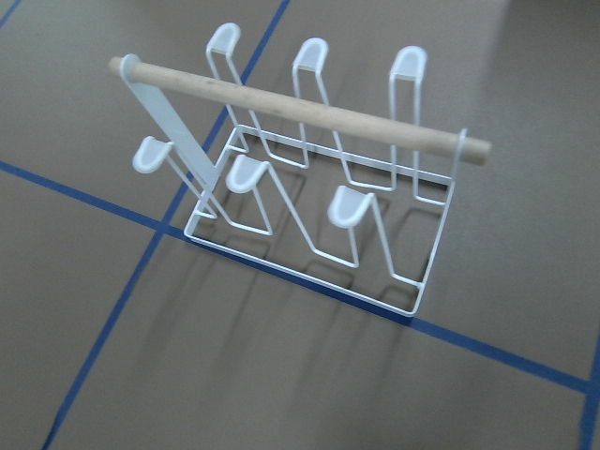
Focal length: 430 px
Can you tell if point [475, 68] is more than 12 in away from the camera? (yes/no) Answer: yes
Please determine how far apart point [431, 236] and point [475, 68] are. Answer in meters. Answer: roughly 0.190 m
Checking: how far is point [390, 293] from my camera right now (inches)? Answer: roughly 14.7 in
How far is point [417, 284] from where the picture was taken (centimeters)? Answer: roughly 36.7 cm
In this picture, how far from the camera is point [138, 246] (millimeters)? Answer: roughly 440 mm
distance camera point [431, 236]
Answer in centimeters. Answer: roughly 38.7 cm
